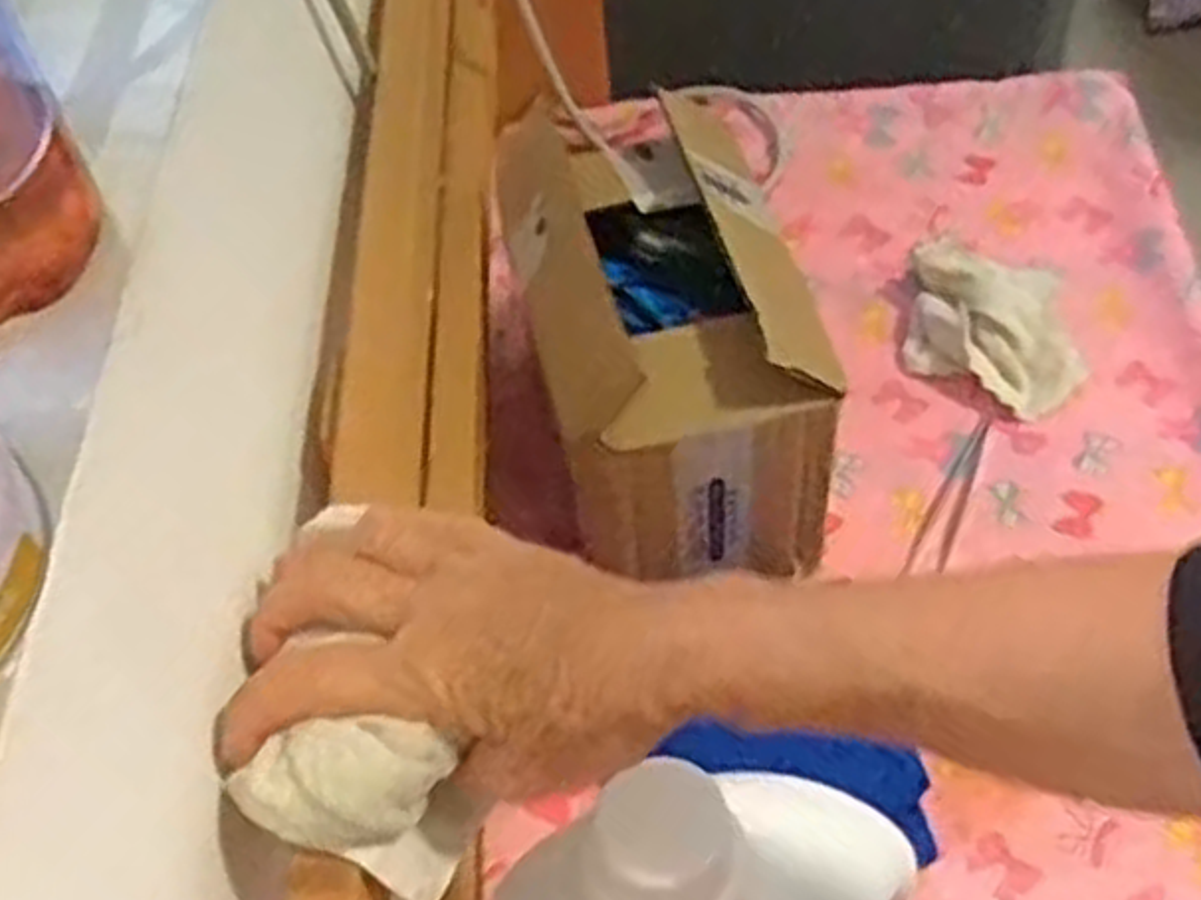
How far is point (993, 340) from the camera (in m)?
0.880
